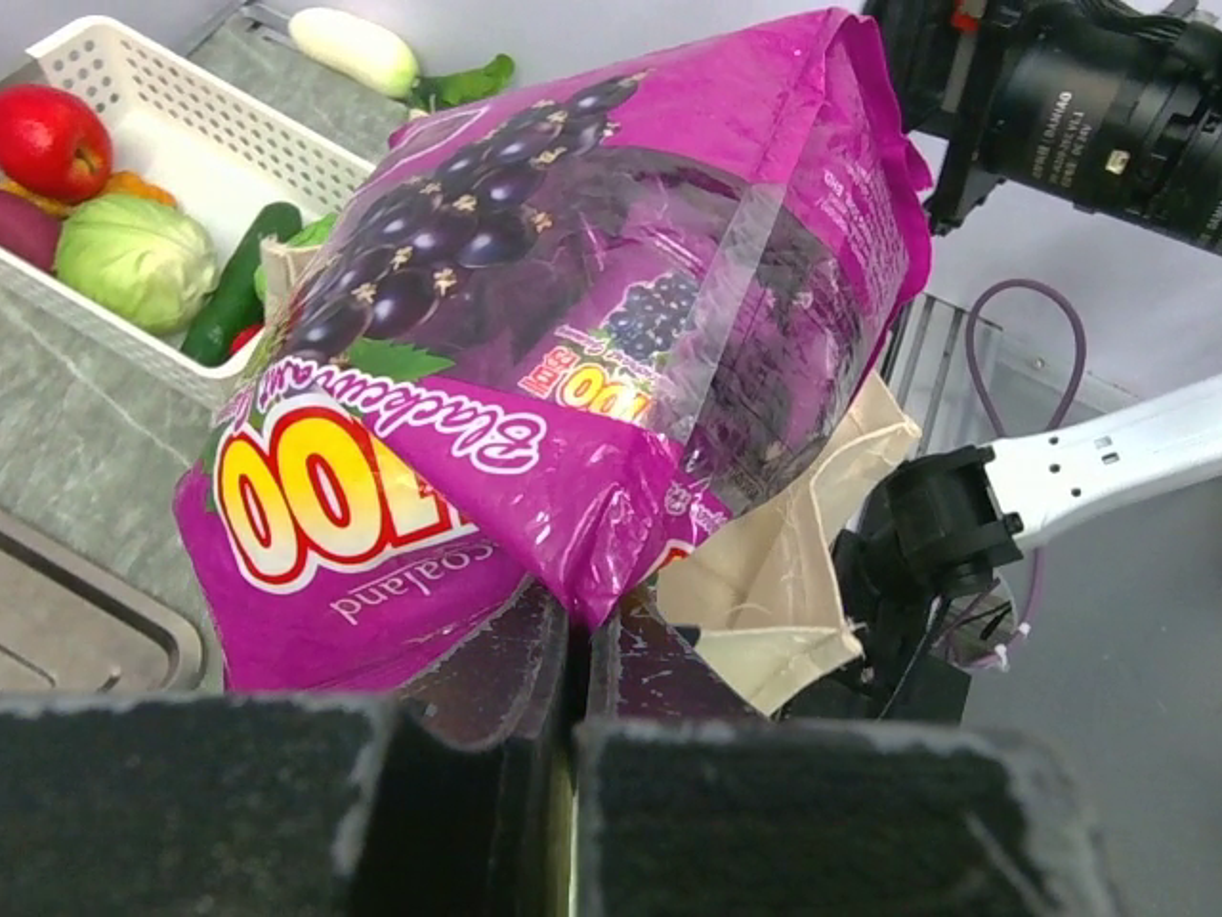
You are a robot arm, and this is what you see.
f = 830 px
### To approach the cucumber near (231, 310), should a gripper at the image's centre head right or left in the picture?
left

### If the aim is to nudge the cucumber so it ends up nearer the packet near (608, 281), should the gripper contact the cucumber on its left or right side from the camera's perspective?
left

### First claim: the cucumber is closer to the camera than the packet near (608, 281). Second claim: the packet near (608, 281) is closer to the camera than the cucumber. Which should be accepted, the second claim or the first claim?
the second claim

